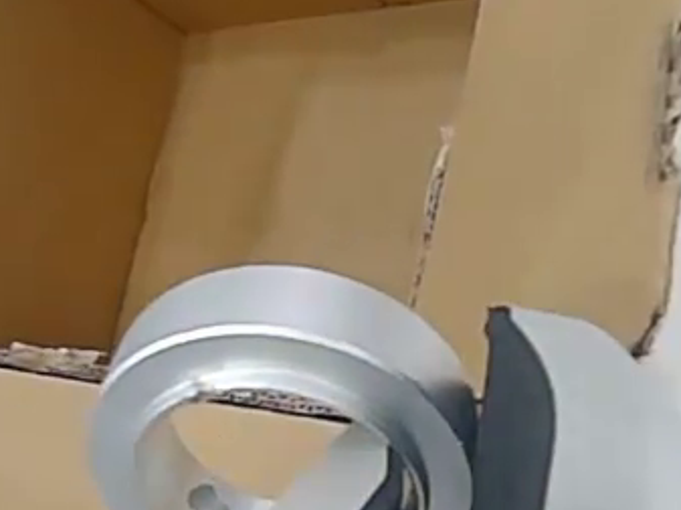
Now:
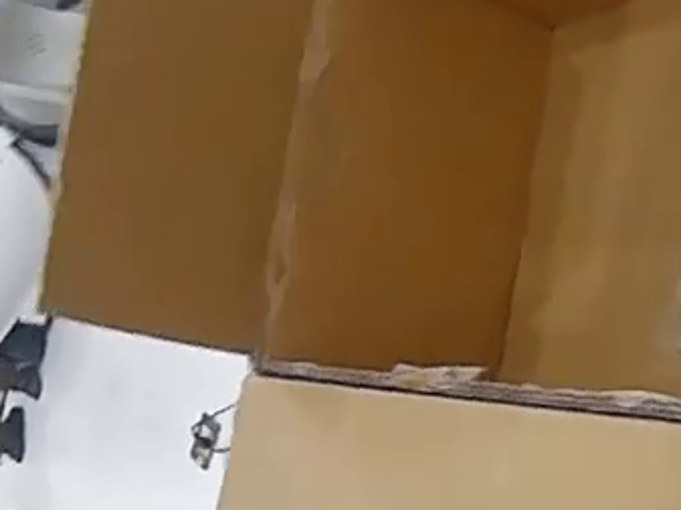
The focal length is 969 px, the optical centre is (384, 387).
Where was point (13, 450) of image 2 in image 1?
out of view
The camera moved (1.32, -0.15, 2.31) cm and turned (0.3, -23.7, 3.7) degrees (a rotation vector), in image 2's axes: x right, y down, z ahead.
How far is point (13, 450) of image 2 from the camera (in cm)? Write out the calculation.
In image 1: out of view, so can't triangulate
Estimated depth ~ 345.5 cm
